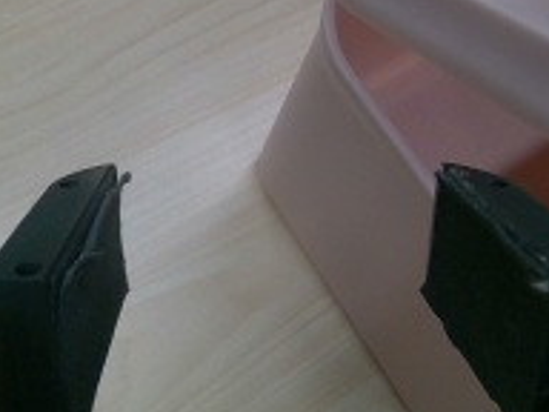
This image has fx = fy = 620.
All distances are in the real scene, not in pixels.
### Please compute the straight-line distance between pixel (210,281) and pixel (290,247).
About 0.038 metres

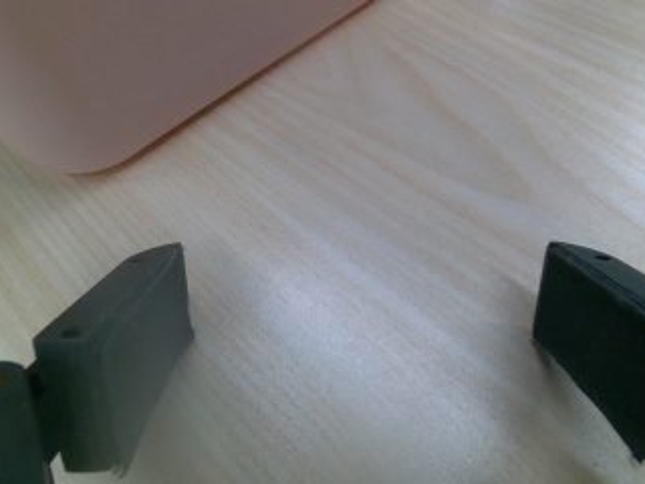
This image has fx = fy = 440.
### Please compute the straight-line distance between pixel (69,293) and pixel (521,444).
About 0.111 metres

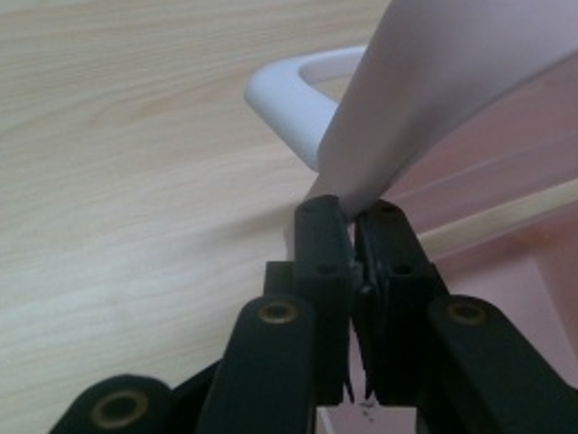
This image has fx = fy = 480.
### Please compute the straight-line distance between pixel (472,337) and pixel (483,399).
About 0.012 metres

